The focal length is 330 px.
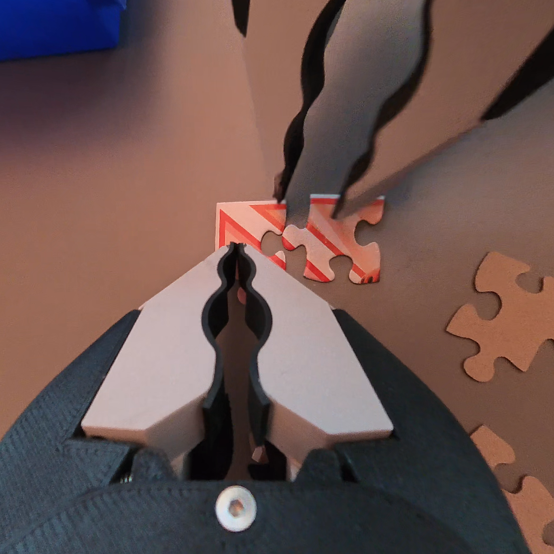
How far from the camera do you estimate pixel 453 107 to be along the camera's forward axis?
0.091 meters

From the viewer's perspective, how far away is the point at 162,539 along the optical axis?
0.143 ft

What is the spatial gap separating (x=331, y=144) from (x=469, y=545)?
0.148 m

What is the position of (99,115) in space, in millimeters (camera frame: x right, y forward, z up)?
(-97, 166, 87)

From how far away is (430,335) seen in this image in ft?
0.482

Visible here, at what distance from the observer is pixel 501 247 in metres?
0.150

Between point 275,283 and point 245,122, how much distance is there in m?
0.098

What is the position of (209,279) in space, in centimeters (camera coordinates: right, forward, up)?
(-2.3, 10.7, -0.1)

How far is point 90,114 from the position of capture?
6.56 inches

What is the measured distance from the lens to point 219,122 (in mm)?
163

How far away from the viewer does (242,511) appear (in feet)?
0.166

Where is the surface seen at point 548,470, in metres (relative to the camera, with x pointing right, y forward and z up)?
(0.103, 0.139, -0.075)

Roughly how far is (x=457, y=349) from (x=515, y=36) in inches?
4.31

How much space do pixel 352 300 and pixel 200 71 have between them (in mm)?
139

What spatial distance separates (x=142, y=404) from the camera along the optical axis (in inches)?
2.57

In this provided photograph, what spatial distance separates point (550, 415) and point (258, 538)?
5.73 inches

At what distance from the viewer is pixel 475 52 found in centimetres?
8.1
